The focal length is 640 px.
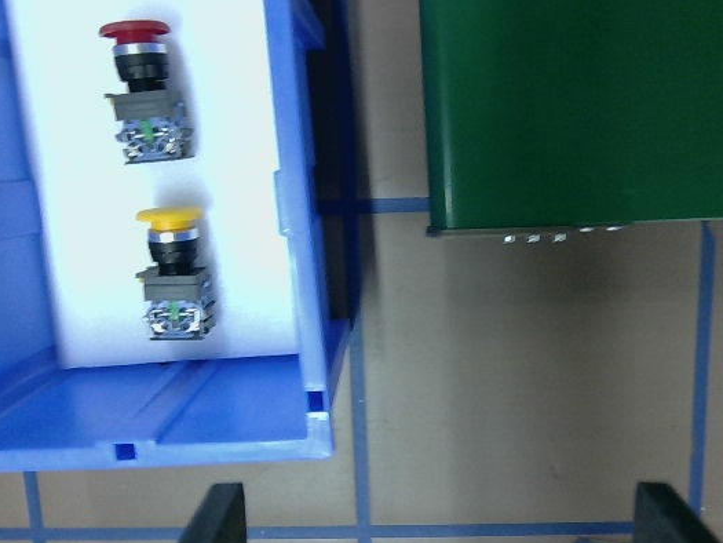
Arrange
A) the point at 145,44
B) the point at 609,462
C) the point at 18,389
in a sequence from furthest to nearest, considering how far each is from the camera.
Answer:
the point at 609,462 → the point at 18,389 → the point at 145,44

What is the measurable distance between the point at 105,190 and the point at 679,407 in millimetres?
396

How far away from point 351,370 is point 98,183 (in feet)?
0.641

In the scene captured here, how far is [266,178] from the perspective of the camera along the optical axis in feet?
1.266

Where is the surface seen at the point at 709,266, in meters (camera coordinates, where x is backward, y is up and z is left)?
(-0.399, 0.003, -0.224)

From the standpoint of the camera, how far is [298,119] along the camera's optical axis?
0.300 meters

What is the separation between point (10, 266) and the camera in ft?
1.274

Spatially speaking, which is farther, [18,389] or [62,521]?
[62,521]

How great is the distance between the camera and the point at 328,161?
0.388 meters

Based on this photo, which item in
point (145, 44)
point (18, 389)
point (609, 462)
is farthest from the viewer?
point (609, 462)

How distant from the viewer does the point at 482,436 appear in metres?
0.425

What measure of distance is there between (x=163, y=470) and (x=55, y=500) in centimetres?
7.8

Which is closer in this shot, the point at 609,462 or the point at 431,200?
the point at 431,200

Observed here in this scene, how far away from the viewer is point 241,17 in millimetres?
372

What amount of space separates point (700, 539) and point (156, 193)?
1.160 ft

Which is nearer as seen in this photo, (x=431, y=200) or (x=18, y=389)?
(x=431, y=200)

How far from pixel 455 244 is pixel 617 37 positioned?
0.487 feet

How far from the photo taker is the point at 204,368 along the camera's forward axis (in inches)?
16.07

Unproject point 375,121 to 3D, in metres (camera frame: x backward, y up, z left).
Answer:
(-0.380, 0.089, -0.008)

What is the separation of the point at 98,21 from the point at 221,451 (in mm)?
258

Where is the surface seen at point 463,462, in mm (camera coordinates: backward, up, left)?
(-429, -129, -69)

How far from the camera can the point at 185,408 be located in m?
0.360

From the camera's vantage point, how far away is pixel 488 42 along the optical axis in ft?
1.049
